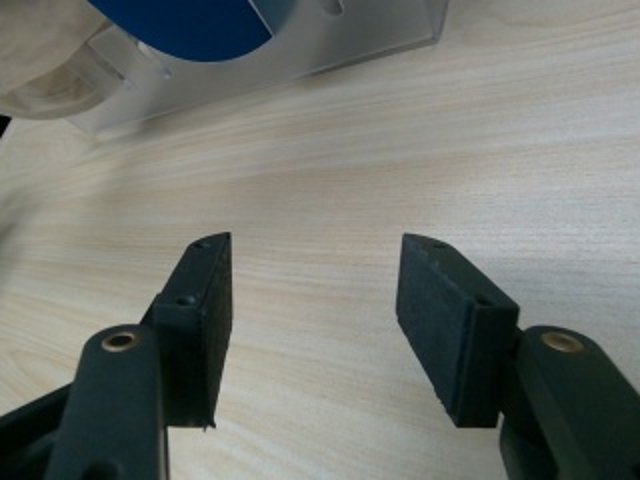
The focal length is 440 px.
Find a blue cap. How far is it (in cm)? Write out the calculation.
Pixel: (187, 23)
Edge pixels: (125, 31), (269, 31)
Size in pixels = 269 − 125 = 144 px
Physical size ≈ 6.9 cm
Distance = focal length × physical size ÷ size in pixels = 440 × 6.9 ÷ 144 = 21.1 cm
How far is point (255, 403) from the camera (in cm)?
16.2
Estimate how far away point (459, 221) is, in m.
0.14
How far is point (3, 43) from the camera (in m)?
0.21
